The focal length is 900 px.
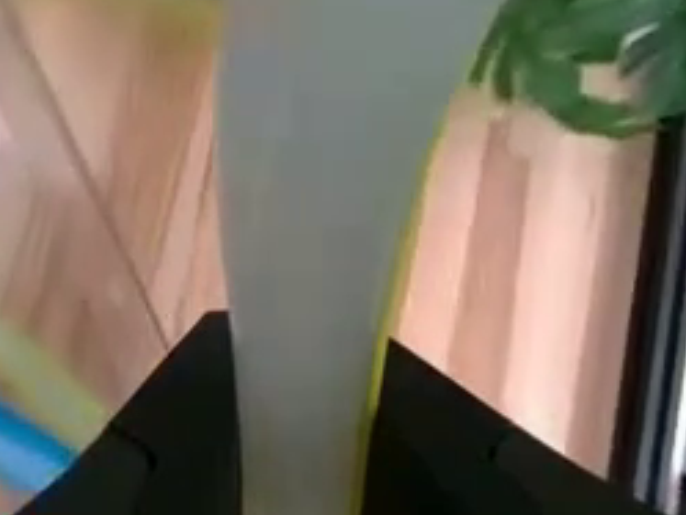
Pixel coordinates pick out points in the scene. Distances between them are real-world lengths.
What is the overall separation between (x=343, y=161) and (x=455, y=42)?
12 mm

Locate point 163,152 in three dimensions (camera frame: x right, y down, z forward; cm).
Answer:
(-7.9, -4.6, 38.6)

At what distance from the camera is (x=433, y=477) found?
6.9cm

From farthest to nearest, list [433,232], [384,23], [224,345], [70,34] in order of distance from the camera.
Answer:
[433,232], [70,34], [224,345], [384,23]

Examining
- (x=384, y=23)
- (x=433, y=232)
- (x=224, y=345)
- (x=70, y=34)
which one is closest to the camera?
(x=384, y=23)

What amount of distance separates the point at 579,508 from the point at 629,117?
0.374 metres

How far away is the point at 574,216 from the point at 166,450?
416mm

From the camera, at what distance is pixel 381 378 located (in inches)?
3.40

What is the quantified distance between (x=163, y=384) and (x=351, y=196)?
0.027m

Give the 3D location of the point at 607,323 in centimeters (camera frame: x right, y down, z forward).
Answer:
(12.8, 3.2, 46.9)

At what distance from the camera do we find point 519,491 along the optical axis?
0.221 feet

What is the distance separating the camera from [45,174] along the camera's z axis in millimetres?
365

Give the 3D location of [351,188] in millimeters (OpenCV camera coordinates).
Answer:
(0, -5, 70)

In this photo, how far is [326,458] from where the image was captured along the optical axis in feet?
0.265

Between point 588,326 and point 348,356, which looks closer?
point 348,356

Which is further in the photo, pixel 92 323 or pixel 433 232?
pixel 433 232

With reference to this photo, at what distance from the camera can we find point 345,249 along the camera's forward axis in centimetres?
7.2

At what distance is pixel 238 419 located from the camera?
0.079m

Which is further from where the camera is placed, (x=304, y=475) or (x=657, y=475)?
(x=657, y=475)

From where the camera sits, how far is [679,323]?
468mm

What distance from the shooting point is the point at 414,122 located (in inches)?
2.66

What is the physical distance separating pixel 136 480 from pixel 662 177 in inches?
17.74

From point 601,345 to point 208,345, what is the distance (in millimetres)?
400
